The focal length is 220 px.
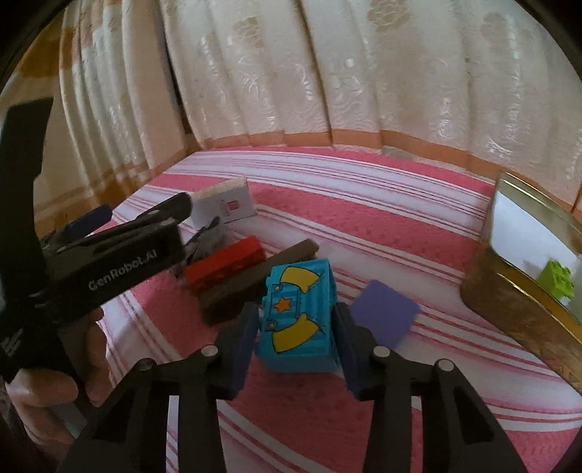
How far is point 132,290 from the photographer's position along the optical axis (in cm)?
19.2

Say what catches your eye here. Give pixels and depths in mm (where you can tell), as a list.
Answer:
- long brown block (255, 278): 151 mm
- flat purple block (385, 313): 123 mm
- gold tin (509, 290)
- small green brick (556, 280)
- blue block (298, 313): 108 mm
- red brick (226, 265): 156 mm

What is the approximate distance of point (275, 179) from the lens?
12.21 inches

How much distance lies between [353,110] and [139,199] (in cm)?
43.6

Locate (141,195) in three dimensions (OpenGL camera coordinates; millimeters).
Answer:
(-328, 119, -391)

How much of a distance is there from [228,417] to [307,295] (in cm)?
9.2

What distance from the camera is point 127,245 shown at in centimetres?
7.1

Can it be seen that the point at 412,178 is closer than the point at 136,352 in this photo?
No

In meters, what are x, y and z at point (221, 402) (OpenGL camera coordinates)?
(-0.045, -0.095, -0.111)

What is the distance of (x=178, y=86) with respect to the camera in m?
0.41

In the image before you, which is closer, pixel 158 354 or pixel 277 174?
pixel 158 354

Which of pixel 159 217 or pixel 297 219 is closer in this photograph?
pixel 159 217

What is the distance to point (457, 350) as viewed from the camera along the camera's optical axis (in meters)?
0.11

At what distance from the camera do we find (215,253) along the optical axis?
16.4 cm

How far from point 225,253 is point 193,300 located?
5.4cm

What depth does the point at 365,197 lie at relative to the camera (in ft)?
0.81

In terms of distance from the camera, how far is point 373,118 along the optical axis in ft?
0.97

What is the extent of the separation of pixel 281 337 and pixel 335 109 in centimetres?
35.4
